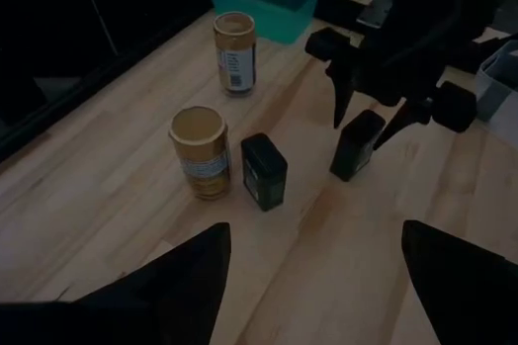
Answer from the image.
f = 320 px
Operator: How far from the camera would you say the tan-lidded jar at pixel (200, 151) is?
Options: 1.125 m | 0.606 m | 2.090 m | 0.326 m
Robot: 0.326 m
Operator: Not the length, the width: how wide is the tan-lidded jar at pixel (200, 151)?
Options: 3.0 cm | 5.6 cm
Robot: 5.6 cm
